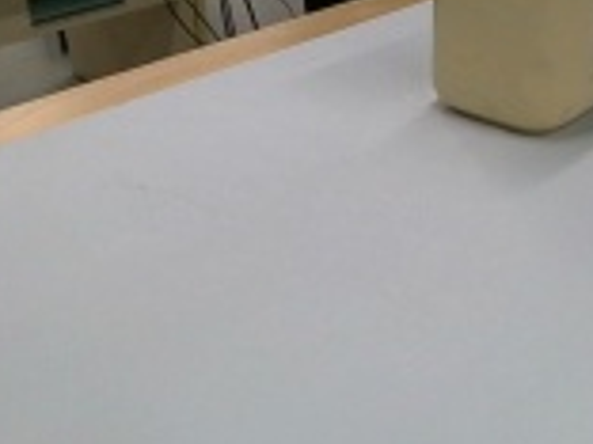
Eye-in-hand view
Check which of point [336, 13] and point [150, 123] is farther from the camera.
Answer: point [336, 13]
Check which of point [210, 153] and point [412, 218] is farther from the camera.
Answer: point [210, 153]
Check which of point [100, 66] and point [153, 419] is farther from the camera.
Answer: point [100, 66]
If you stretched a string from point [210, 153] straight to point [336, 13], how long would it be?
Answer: 31.9 cm
